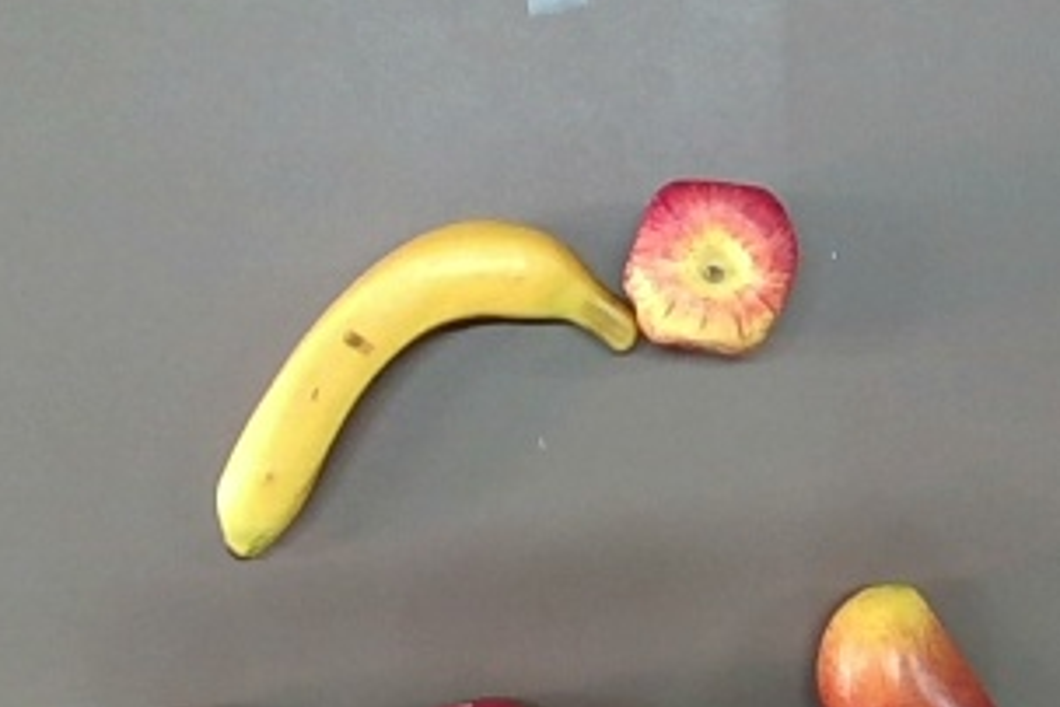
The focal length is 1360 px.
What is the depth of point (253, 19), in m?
0.543
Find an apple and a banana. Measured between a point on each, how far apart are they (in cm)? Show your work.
Apple: at (711, 271), depth: about 50.0 cm
Banana: at (470, 271), depth: about 51.9 cm
Gap across the image: about 9.1 cm
Depth gap = 51.9 - 50.0 = 1.9 cm
Distance = sqrt(gap across the image^2 + depth gap^2) = sqrt(9.1^2 + 1.9^2) = 9.3 cm
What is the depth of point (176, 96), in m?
0.547
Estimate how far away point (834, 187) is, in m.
0.558
